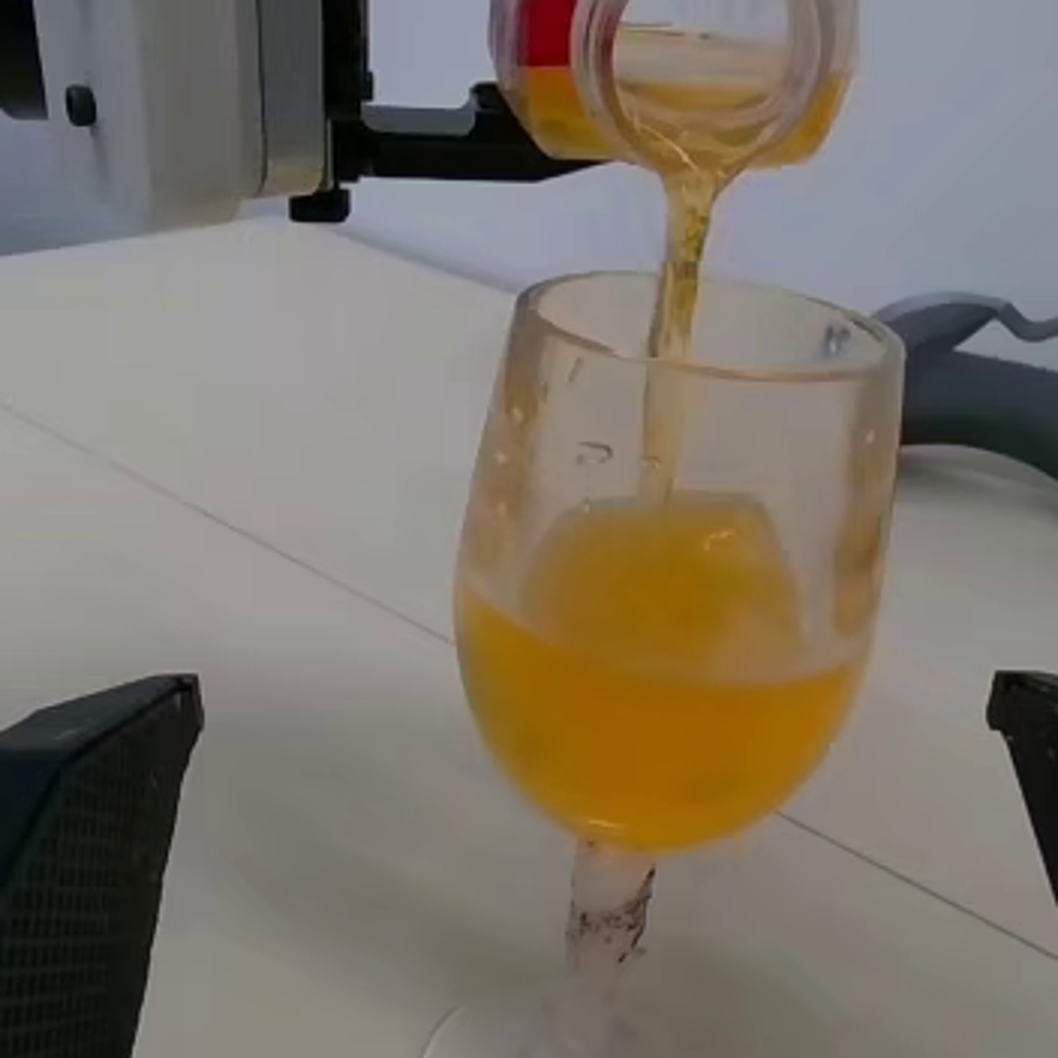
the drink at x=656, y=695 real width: 5.5 cm
